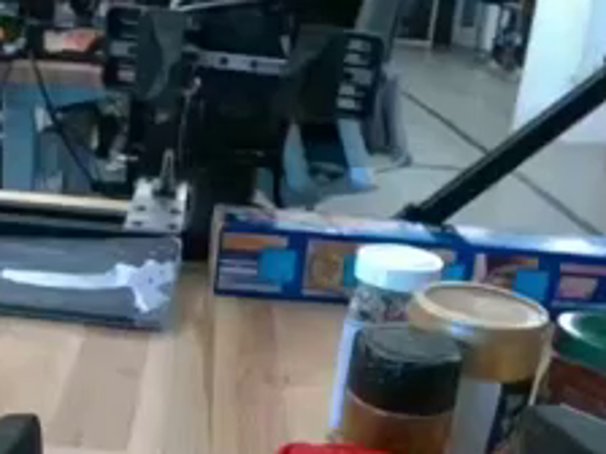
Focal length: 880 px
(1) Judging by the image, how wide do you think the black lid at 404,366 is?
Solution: 1.6 inches
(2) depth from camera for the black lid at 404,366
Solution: 13.1 inches
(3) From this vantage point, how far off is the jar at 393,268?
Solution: 15.9 inches
